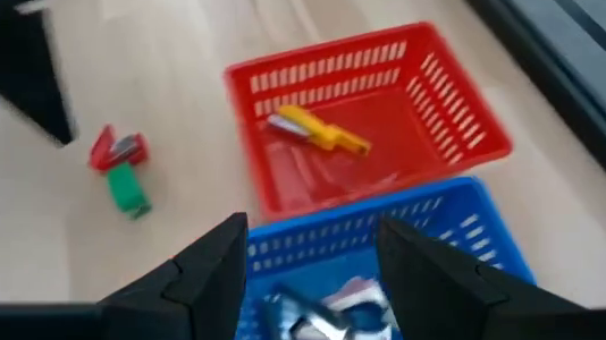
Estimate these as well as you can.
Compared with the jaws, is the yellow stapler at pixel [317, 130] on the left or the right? For the yellow stapler at pixel [317, 130], it's right.
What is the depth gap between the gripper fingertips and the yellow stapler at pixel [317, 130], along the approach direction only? About 16.5 cm along the axis.
